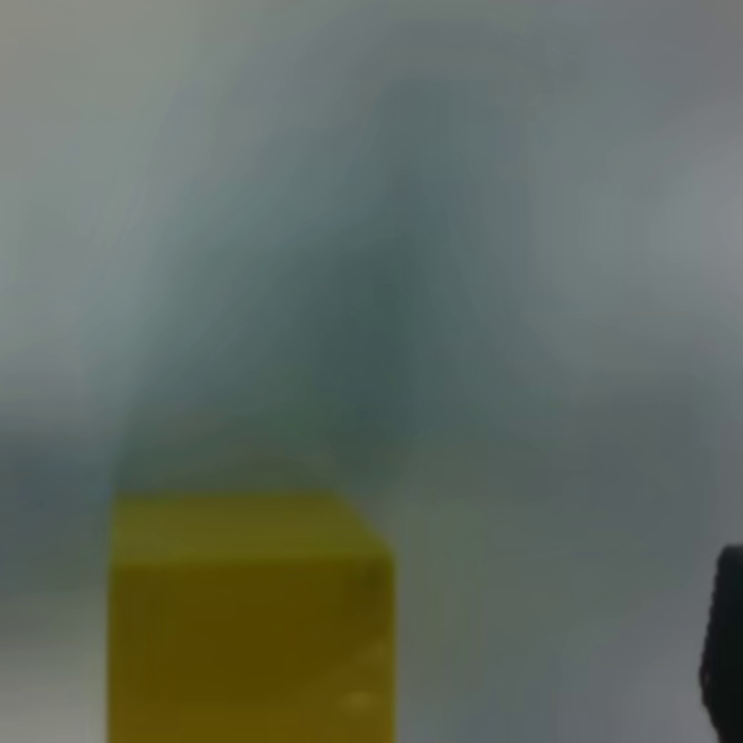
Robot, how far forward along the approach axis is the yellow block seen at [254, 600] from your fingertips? 12 millimetres.
